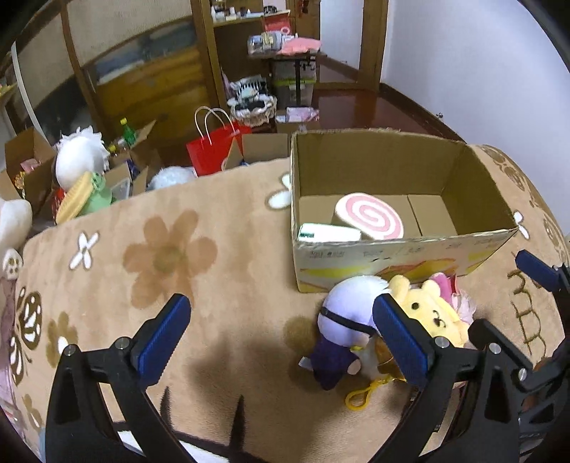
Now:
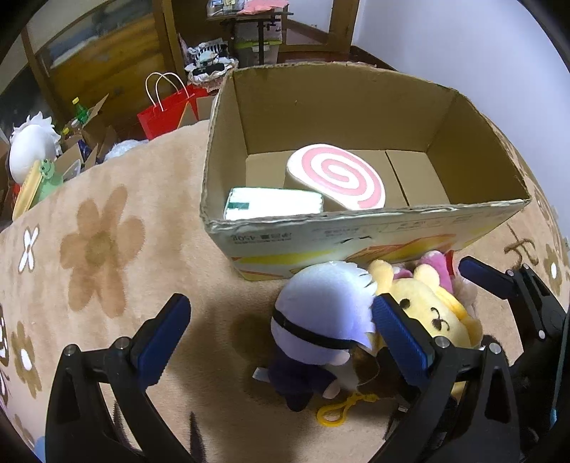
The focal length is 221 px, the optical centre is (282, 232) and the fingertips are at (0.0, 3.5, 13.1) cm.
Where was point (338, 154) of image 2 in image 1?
[371, 201]
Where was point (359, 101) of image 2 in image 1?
[387, 158]
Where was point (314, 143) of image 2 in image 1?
[353, 192]
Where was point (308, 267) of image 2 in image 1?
[348, 278]
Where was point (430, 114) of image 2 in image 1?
[442, 165]
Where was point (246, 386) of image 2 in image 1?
[292, 373]
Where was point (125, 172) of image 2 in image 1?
[194, 199]
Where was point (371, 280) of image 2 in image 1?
[387, 286]
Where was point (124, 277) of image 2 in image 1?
[194, 283]
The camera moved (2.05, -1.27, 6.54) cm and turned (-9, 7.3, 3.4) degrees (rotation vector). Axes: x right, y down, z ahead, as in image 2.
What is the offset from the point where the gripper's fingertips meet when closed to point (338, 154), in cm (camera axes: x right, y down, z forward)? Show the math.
Same point in image 1: (371, 201)
Lens distortion: small
With the camera's turn undone = (371, 201) rotated by (9, -7.3, -3.4) degrees = (339, 162)
Parallax in y = 162 − 154 = 8 px, too small to triangulate
Depth ≈ 16.3 cm
Right of the camera ≈ 4.5 cm
Down from the camera ≈ -6.2 cm
From the fingertips = (right, down, depth) − fingertips = (4.5, -6.2, 16.3) − (0.0, 3.5, 13.1) = (4.5, -9.7, 3.2) cm
Is that point where the fingertips would close? no
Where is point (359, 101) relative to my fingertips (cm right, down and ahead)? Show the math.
Same point in image 1: (387, 158)
Lens distortion: too large to triangulate
Depth ≈ 17.3 cm
Right of the camera ≈ 7.3 cm
Down from the camera ≈ -12.5 cm
From the fingertips = (right, down, depth) − fingertips = (7.3, -12.5, 17.3) − (0.0, 3.5, 13.1) = (7.3, -16.0, 4.2) cm
Is that point where the fingertips would close? no
